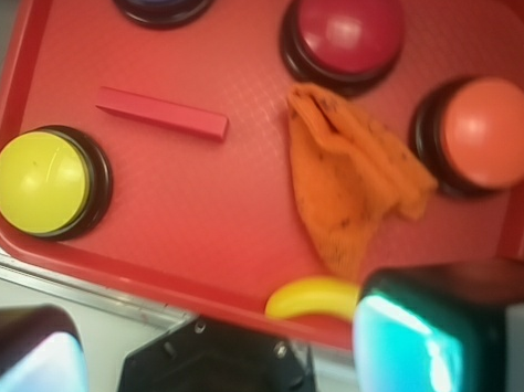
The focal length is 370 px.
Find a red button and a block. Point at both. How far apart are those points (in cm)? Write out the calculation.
Red button: at (347, 23), depth ≈ 23.1 cm
Block: at (161, 112), depth ≈ 23.9 cm
Difference in the image plane ≈ 13.3 cm
Depth difference = 23.9 - 23.1 = 0.8 cm
Distance = sqrt(difference in the image plane^2 + depth difference^2) = sqrt(13.3^2 + 0.8^2) = 13.3 cm
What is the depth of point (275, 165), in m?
0.266
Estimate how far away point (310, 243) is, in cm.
26.4
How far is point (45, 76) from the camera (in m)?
0.278
